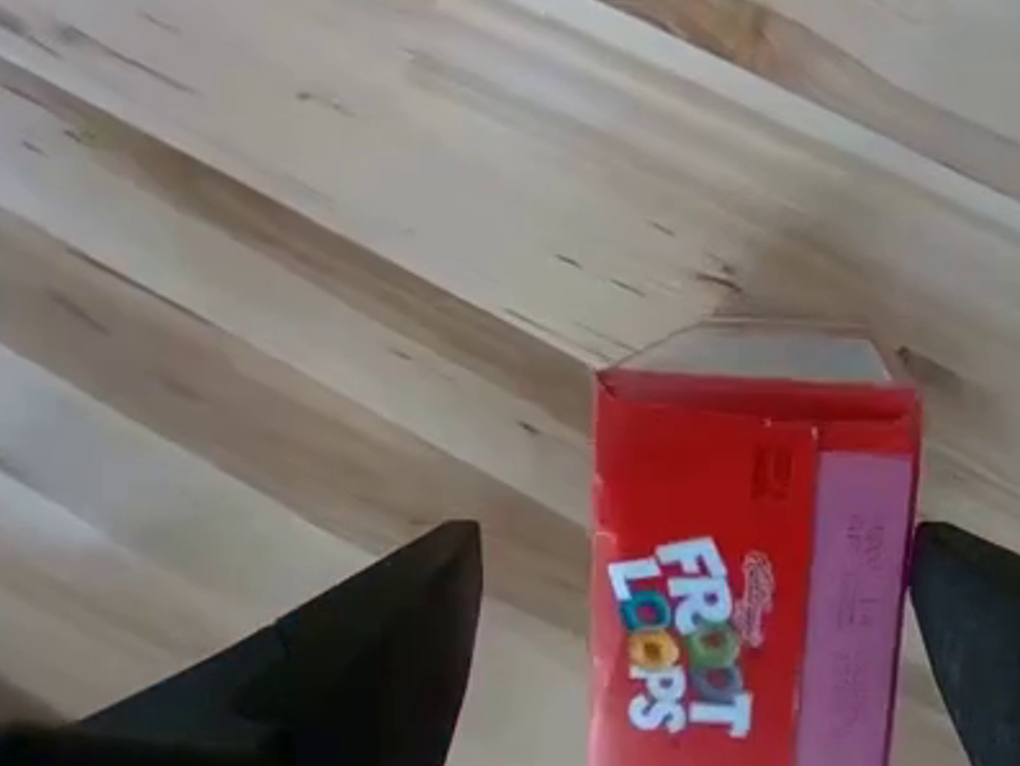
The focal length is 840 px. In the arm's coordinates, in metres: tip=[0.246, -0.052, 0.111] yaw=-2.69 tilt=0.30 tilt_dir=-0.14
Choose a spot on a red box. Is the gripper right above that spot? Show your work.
Red box: at (756, 484)
Spot straight below the gripper: (709, 563)
Gap right in the image ≈ 0.007 m
Gap up in the image ≈ 0.011 m
Image right, in the arm's axes = (cos(yaw), sin(yaw)) = (cos(-2.69), sin(-2.69)) = (-0.900, -0.436)
Image up, in the arm's axes = (-sin(yaw), cos(yaw)) = (0.436, -0.900)
Move = gap right × image right + gap up × image up = 0.007 × (-0.900, -0.436) + 0.011 × (0.436, -0.900) = (-0.002, -0.013) m
New position = tip + move = (0.246, -0.052) + (-0.002, -0.013) = (0.244, -0.065) m
Distance to move = √((-0.002)² + (-0.013)²) = 0.013 m
Lined up (within 0.02 m)? 0.013 < 0.02, so yes
